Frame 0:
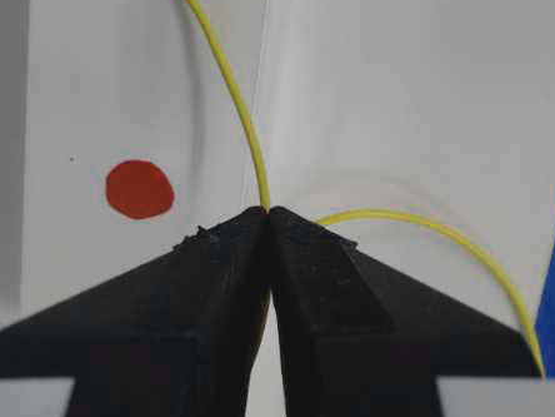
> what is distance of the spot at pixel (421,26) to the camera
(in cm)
I'd say 20.8 cm.
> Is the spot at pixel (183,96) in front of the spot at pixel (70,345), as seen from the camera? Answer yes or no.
no
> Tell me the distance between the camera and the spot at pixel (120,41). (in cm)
Estimated at 18.4 cm.
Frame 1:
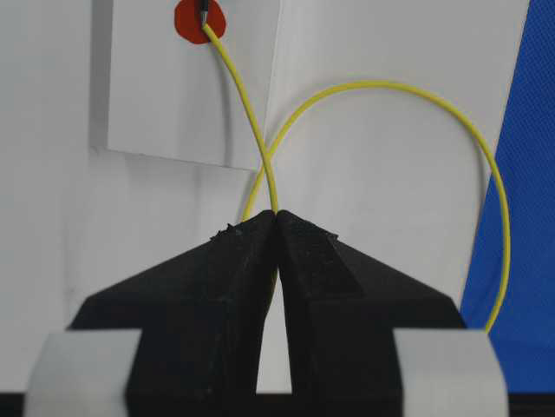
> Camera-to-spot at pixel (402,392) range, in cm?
The spot at pixel (402,392) sits about 6.2 cm away.
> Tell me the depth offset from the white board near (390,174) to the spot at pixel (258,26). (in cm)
Something like -3.7 cm.
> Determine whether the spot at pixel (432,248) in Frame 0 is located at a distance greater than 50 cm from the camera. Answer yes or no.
no
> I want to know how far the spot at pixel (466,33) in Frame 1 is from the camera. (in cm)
20.5 cm.
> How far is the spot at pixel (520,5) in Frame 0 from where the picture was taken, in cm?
About 20.7 cm.
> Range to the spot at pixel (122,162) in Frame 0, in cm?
19.3 cm, roughly.
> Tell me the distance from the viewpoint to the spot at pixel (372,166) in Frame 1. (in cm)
That's 21.9 cm.
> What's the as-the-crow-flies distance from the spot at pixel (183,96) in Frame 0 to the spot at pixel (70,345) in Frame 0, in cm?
12.2 cm or so.
